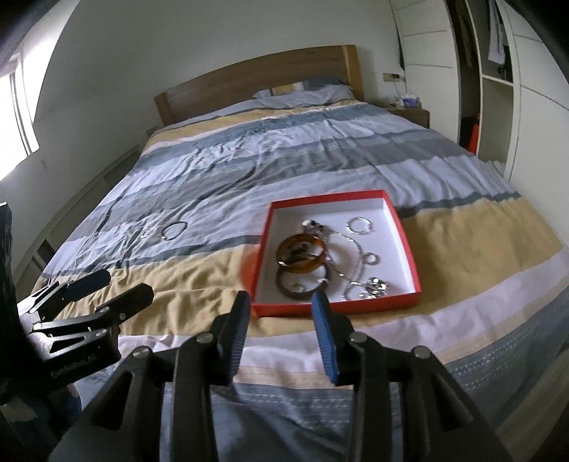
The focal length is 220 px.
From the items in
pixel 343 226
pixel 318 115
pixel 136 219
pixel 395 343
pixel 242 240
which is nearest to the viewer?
pixel 395 343

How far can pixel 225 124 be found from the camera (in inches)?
51.14

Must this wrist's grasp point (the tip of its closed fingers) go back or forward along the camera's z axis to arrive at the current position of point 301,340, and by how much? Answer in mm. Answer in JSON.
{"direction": "forward", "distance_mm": 92}

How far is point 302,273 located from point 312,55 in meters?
1.877

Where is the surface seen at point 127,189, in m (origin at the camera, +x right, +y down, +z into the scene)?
(-0.740, -0.242, 0.842)

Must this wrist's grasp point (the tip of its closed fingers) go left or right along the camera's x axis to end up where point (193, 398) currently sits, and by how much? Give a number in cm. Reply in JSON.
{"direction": "left", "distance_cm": 2.7}

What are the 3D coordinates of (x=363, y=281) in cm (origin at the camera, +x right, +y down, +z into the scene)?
(11.0, 5.6, 27.2)

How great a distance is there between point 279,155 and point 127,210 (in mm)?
567

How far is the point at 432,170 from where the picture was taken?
40.4 cm

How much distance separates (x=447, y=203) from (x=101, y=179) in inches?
86.14

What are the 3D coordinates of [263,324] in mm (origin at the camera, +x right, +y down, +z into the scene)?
(-21, 102, 246)

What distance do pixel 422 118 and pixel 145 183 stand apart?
1979mm

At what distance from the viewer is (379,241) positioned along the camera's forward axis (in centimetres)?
31.3

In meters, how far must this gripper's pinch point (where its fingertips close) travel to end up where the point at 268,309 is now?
0.126

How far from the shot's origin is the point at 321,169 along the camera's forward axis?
508 mm

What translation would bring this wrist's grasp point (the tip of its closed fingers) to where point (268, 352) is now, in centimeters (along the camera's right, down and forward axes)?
(-1.5, 9.0, 9.1)

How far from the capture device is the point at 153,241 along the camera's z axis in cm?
45.2

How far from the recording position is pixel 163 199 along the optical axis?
61.4 cm

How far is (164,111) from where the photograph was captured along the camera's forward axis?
1.584 metres

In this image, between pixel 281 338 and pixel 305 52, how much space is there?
77.65 inches

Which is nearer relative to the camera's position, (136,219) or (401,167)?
(401,167)

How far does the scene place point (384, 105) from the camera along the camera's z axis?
4.811 feet

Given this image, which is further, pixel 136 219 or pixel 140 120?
pixel 140 120

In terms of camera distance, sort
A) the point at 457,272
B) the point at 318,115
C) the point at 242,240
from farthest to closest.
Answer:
the point at 318,115
the point at 242,240
the point at 457,272

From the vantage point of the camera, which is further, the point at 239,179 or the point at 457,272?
the point at 239,179

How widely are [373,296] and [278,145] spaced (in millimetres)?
661

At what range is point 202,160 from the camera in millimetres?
819
